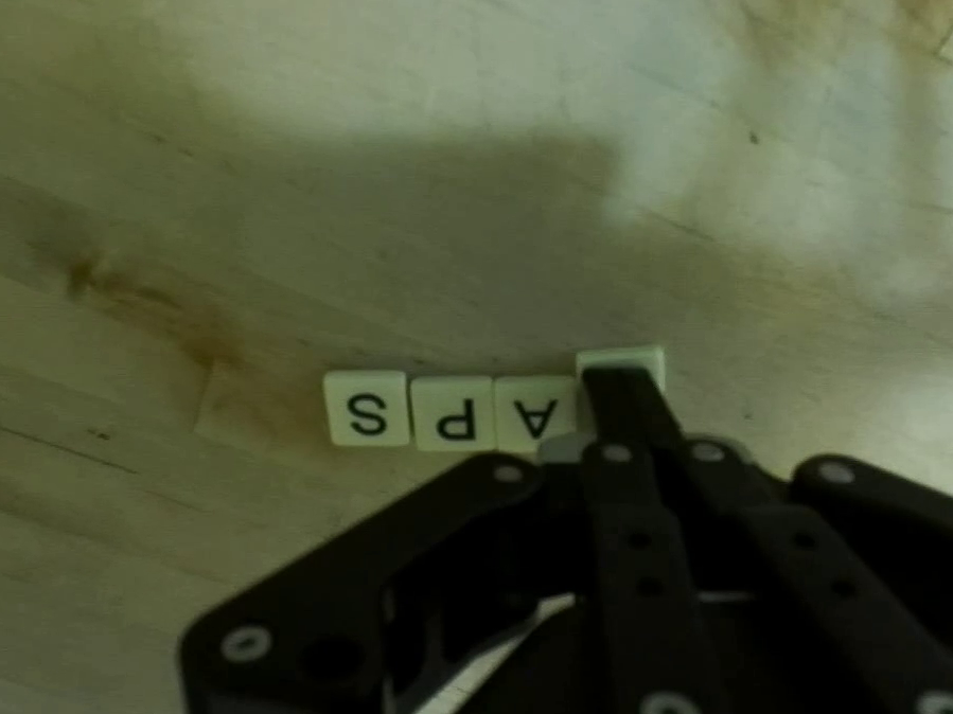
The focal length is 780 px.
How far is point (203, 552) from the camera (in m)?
0.207
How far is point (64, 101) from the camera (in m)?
0.151
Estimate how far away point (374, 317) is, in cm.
17.0
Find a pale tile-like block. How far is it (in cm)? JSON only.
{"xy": [364, 393], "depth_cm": 17.6}
